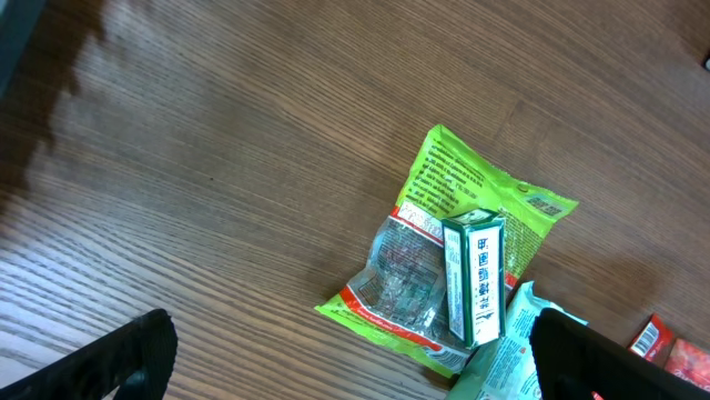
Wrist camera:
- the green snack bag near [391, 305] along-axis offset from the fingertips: 125 mm.
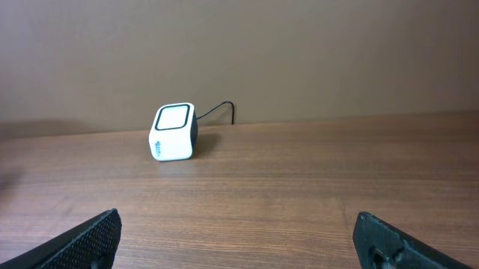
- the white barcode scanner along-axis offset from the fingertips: 378 mm.
